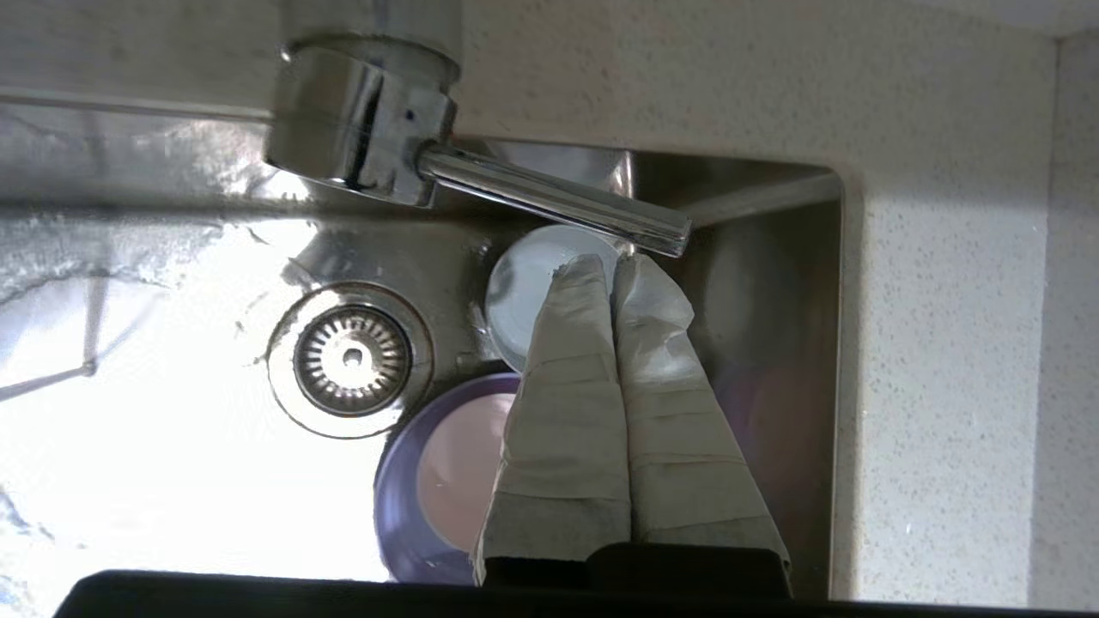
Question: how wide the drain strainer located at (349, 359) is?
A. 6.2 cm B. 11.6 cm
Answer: B

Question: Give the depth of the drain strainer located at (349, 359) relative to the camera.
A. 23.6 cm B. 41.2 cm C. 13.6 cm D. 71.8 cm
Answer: B

